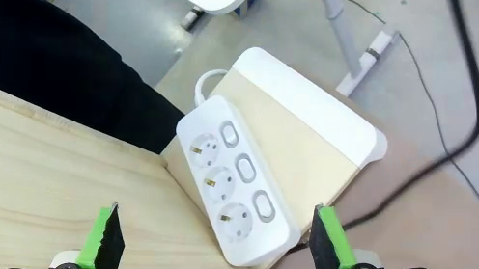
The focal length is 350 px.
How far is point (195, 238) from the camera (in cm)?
31.2
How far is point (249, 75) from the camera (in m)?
0.41
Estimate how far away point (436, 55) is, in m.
1.15
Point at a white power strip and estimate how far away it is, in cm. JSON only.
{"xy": [255, 228], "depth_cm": 30.6}
